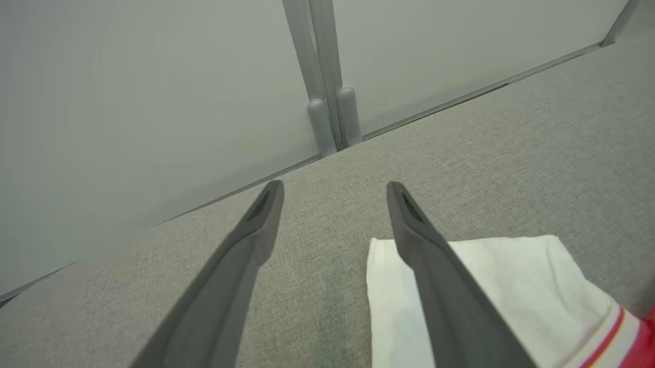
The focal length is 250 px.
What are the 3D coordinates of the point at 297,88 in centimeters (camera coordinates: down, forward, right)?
(-16.8, 47.4, -5.7)

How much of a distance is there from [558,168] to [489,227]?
0.09 metres

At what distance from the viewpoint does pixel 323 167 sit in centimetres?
25.5

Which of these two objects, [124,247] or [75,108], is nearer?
[124,247]

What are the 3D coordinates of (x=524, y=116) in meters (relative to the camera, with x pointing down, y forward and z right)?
(-0.063, 0.252, 0.205)

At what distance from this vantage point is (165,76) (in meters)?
0.38

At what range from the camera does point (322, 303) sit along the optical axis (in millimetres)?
166

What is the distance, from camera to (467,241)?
17.5 centimetres

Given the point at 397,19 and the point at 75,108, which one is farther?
the point at 397,19

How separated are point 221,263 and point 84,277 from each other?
0.855ft

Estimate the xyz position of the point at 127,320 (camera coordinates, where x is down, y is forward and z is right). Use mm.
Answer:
(110, 183, -152)

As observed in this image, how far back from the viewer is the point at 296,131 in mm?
549

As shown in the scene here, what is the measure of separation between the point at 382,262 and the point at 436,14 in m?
0.50

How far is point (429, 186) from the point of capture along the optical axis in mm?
211

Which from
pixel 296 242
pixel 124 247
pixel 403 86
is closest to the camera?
pixel 296 242

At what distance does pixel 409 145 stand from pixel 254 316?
0.20m

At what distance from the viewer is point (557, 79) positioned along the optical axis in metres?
0.29

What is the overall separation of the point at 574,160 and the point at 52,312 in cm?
47.1

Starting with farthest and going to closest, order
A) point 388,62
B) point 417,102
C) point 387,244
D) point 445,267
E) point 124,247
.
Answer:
point 417,102
point 388,62
point 124,247
point 387,244
point 445,267

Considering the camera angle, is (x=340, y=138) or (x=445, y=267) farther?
(x=340, y=138)

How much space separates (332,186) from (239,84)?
0.30 m

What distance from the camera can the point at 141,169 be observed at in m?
0.47

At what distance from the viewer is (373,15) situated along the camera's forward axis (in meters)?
0.42
